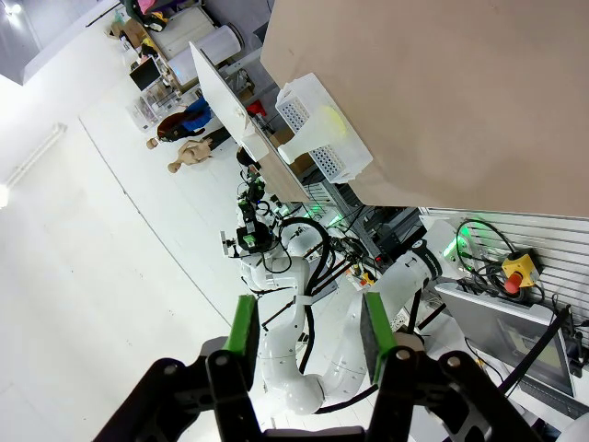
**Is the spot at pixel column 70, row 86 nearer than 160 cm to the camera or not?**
Nope.

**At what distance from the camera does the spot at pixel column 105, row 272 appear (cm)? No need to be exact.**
454

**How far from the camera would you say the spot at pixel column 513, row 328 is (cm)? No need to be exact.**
80

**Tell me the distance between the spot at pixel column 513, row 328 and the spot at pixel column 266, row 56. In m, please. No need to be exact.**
1.10

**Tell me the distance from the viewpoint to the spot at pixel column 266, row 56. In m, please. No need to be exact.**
0.93

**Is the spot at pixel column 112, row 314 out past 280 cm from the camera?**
Yep.

